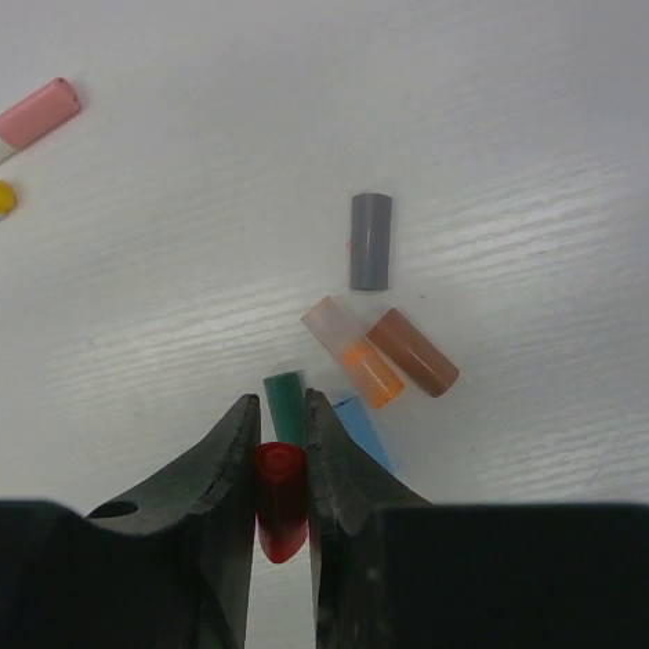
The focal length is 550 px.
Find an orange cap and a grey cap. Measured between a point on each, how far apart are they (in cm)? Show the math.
Orange cap: pixel (356, 359), depth: about 17.6 cm
Grey cap: pixel (370, 239), depth: about 17.1 cm
Gap in the image plane: about 3.8 cm
Depth gap = 17.6 - 17.1 = 0.5 cm
Straight-line distance = sqrt(gap in the image plane^2 + depth gap^2) = sqrt(3.8^2 + 0.5^2) = 3.8 cm
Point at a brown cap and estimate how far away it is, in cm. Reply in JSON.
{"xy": [414, 351], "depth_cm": 16.9}
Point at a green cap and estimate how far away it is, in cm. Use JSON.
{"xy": [285, 396], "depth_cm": 18.0}
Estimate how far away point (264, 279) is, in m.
0.19
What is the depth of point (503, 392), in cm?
17.4
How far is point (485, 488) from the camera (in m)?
0.18
